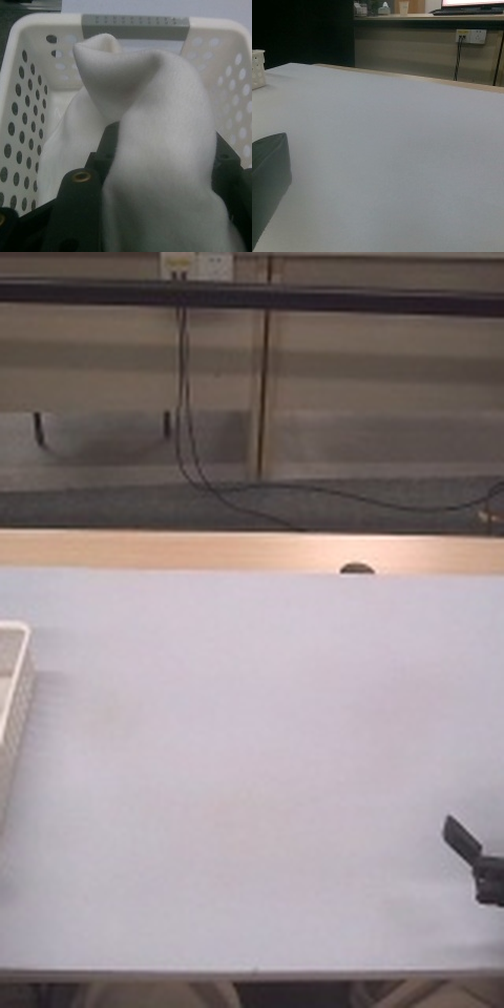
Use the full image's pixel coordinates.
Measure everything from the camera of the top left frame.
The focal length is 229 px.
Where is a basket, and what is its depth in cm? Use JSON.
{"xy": [13, 131], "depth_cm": 14.1}
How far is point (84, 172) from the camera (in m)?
0.075
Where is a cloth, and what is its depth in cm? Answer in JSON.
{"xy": [160, 121], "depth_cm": 7.6}
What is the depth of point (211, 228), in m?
0.064
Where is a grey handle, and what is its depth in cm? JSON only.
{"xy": [132, 23], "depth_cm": 16.6}
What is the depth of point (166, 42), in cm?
18.5
